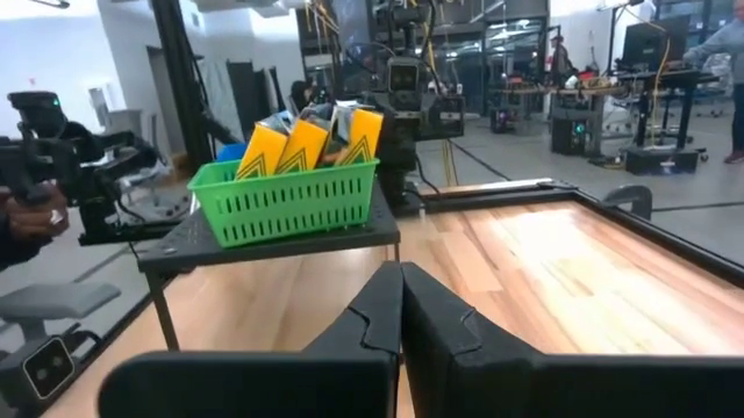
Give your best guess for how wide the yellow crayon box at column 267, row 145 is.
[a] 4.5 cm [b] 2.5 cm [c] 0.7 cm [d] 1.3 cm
b
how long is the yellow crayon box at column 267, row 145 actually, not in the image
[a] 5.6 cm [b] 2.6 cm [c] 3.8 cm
c
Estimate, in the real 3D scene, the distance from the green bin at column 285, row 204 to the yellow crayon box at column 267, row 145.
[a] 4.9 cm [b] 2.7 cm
a
